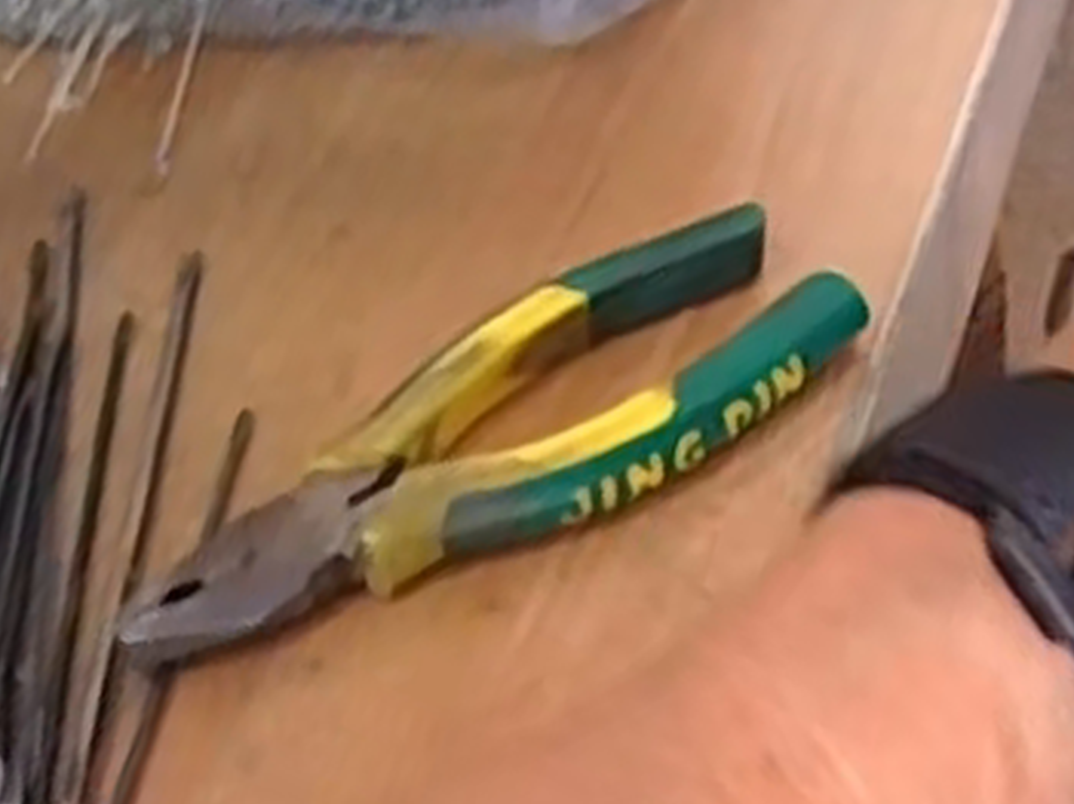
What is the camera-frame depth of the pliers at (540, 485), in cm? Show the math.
Edge pixels: (117, 645), (852, 278)
Physical span parallel to the image plane ≈ 16.2 cm
Span in pixels = √((852 − 117)² + (645 − 278)²) = 822 px
Focal length ≈ 1900 px
Distance from the camera = focal length × physical span ÷ span in pixels = 1900 × 16.2 ÷ 822 = 37.4 cm
